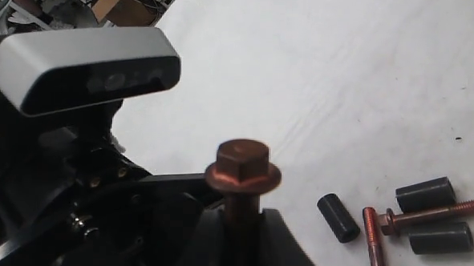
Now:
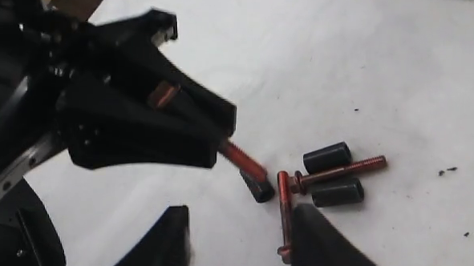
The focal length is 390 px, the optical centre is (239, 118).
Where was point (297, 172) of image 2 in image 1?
[388, 210]
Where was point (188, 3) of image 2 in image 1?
[250, 17]
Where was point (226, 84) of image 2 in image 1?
[295, 104]
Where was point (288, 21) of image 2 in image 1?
[365, 34]
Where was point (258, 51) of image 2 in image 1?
[331, 68]
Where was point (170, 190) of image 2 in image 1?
hidden
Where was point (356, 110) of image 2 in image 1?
[458, 138]
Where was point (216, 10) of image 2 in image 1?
[280, 23]
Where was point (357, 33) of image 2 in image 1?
[453, 48]
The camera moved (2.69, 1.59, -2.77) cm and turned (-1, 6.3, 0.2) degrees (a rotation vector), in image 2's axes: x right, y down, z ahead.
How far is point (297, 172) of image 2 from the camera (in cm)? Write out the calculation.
Match in image 1: (388, 210)
Lens distortion: small
With the camera's turn undone = (388, 210) rotated by (1, -6.3, -0.2) degrees = (340, 199)
Disparity in x = 340 - 297 = 43 px
Pixels from centre = 340 - 239 = 101 px
Depth = (focal length * move right - pixels from centre * move ahead) / disparity = (390 * 2.69 - 101 * (-2.77)) / 43 = (1049.1 - (-279.77)) / 43 = 1328.87 / 43 = 30.9 cm
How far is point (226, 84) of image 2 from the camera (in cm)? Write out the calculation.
Match in image 1: (295, 104)
Lens distortion: small
With the camera's turn undone = (295, 104) rotated by (1, -6.3, -0.2) degrees = (252, 97)
Disparity in x = 252 - 226 = 26 px
Pixels from centre = 252 - 239 = 13 px
Depth = (focal length * move right - pixels from centre * move ahead) / disparity = (390 * 2.69 - 13 * (-2.77)) / 26 = (1049.1 - (-36.01)) / 26 = 1085.11 / 26 = 41.7 cm
